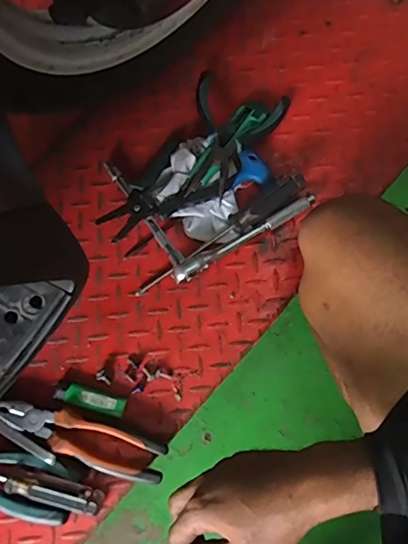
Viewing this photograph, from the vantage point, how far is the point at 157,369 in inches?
22.82

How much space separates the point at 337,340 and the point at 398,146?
0.300 m

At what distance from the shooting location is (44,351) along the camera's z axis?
0.591m

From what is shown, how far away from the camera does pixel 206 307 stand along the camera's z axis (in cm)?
59.2

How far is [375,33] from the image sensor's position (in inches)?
25.74

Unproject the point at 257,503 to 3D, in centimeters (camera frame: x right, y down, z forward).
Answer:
(4.0, 17.2, 36.2)

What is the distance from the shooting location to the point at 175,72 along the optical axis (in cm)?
66.1

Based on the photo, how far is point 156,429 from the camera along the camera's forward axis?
1.843ft

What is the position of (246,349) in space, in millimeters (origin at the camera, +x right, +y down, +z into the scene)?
(51, 92, 582)

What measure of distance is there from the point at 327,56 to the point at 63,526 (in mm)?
656

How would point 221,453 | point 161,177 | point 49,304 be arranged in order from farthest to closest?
point 221,453
point 161,177
point 49,304

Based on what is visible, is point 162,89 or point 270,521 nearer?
point 270,521

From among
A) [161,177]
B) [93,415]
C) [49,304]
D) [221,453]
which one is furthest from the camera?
[221,453]

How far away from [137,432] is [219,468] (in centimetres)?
17.8

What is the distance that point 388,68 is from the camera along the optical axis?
649mm

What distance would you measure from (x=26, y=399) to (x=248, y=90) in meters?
0.462

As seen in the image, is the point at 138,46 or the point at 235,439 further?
the point at 235,439

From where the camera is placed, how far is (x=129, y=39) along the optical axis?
58.0 centimetres

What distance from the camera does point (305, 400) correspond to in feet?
2.301

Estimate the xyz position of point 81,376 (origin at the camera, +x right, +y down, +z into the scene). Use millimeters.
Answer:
(-140, 120, 577)

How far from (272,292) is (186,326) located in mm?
111

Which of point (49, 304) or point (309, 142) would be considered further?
point (309, 142)

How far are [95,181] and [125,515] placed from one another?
0.452 m
